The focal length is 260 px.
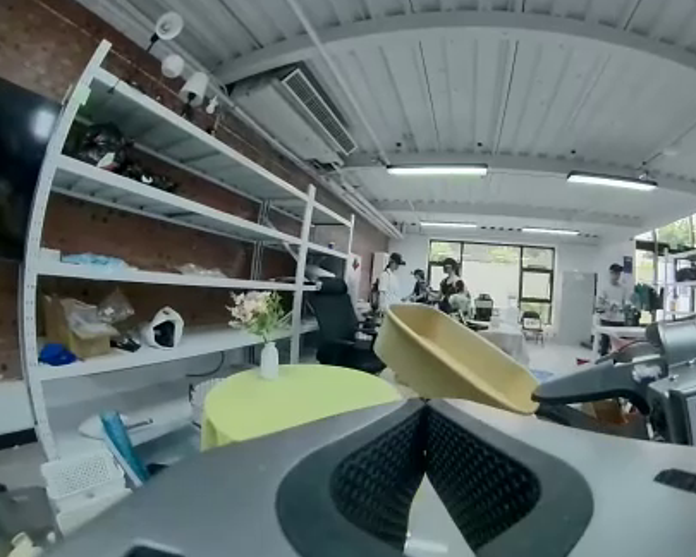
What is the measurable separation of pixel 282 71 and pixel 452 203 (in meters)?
4.247

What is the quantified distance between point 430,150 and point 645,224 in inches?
205.75

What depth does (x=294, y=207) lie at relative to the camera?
3110mm

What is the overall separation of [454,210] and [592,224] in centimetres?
307.5

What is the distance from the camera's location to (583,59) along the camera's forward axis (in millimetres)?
1125

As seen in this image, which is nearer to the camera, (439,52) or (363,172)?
(439,52)

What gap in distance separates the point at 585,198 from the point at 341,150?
14.231ft

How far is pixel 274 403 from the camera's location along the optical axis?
763 millimetres

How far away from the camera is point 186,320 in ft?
7.456

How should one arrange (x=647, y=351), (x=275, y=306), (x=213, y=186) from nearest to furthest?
(x=647, y=351) < (x=275, y=306) < (x=213, y=186)

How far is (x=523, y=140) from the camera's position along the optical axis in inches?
96.91

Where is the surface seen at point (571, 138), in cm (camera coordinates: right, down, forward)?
(250.1, -171.4, 208.2)

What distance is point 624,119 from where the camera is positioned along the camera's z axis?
143.7cm

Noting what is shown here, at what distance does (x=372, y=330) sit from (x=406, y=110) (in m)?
2.422

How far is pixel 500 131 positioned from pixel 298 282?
2.852 metres

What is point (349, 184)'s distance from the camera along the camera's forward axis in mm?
4440

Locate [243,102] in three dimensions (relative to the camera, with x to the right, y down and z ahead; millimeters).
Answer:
(-1073, -1636, 2238)

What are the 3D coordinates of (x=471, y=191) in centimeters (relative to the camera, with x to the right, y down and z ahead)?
(226.1, -167.5, 435.8)

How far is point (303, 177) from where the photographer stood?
12.053ft

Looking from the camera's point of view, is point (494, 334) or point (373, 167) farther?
point (373, 167)

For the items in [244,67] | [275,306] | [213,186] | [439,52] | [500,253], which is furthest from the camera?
[500,253]

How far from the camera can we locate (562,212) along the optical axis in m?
4.082

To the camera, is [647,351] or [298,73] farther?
[298,73]
